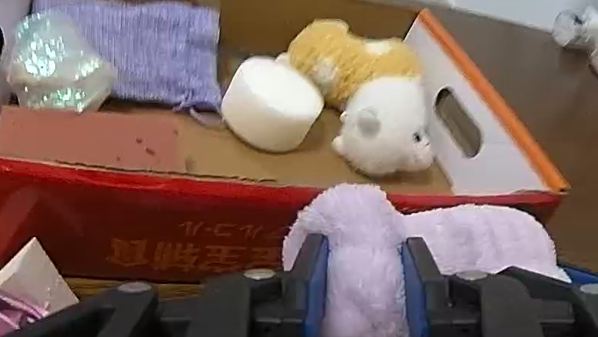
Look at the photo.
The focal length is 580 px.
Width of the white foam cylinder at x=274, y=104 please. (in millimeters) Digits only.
57
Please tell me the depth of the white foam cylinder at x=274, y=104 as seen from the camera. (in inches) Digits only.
13.7
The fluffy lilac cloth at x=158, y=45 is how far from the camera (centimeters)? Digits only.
35.9
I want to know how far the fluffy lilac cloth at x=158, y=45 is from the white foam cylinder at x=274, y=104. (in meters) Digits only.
0.090
